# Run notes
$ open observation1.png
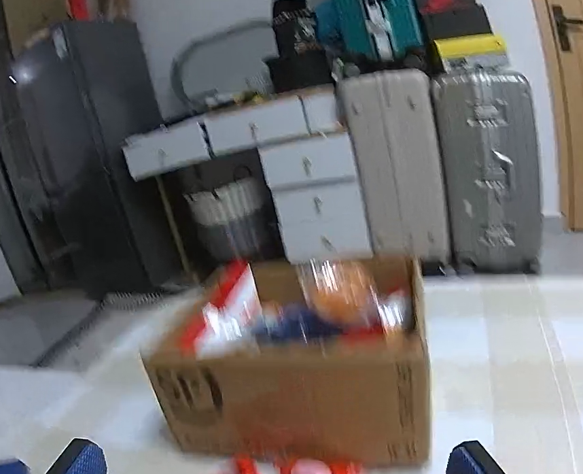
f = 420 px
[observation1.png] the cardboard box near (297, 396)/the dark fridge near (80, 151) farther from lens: The dark fridge
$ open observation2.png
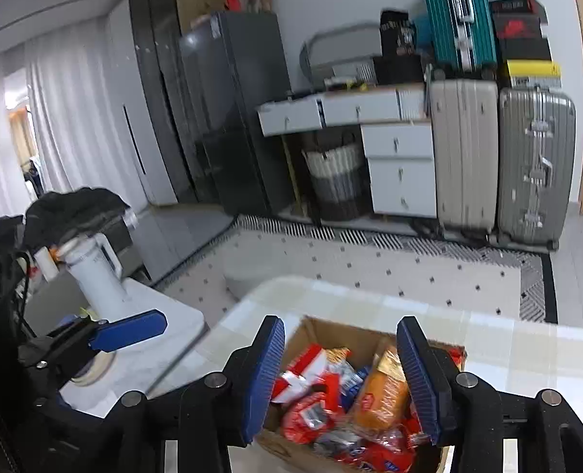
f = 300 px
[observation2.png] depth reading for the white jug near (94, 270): 78.2 centimetres
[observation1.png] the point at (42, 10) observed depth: 205.6 centimetres
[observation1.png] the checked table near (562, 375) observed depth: 27.6 centimetres
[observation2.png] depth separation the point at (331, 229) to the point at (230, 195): 54.0 centimetres
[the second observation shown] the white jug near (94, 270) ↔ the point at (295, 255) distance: 109.7 centimetres
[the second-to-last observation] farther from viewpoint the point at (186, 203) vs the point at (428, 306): The point at (186, 203)
